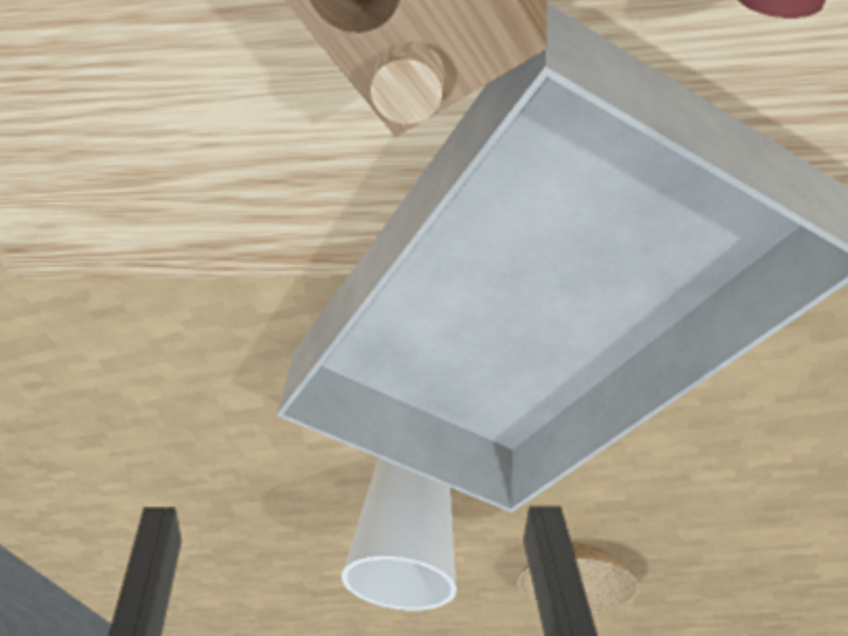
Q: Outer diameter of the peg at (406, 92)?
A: About 2.6 cm.
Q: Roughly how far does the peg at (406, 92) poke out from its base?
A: About 1.3 cm.
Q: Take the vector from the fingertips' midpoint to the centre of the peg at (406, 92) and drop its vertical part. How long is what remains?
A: About 3.5 cm.
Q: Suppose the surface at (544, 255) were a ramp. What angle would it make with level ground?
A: About 0°.
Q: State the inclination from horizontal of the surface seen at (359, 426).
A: About 90°.
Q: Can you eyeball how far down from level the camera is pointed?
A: About 44°.
